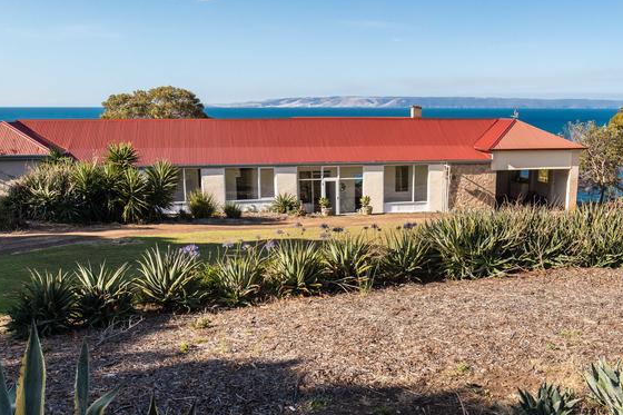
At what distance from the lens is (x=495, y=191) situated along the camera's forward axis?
31.9 metres

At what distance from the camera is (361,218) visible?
27.5m

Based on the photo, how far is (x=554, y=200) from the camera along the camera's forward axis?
2988 centimetres

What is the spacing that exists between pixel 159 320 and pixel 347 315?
220cm

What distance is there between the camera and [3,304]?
372 inches

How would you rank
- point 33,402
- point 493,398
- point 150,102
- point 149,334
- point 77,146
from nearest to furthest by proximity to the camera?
point 33,402 → point 493,398 → point 149,334 → point 77,146 → point 150,102

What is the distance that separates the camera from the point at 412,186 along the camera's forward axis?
31047 millimetres

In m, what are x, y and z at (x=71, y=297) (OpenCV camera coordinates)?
(-2.65, 1.03, 7.57)

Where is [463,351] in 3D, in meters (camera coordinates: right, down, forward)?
(1.45, 1.37, 5.87)

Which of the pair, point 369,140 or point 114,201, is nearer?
point 114,201

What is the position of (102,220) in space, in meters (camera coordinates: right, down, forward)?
(-6.88, 0.49, 22.58)

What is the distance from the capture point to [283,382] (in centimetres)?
528

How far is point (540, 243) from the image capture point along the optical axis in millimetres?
9532

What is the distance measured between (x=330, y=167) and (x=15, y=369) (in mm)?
24812

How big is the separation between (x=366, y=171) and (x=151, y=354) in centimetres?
2438

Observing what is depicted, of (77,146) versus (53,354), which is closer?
(53,354)

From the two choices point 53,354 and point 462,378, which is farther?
point 53,354

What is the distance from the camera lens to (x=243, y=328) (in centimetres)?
708

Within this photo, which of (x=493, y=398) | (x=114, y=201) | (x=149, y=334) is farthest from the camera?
(x=114, y=201)

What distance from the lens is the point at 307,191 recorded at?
30.6 meters

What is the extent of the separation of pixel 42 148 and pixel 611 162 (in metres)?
31.7

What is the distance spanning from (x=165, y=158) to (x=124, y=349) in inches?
866

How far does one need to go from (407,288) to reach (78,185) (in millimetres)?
16131
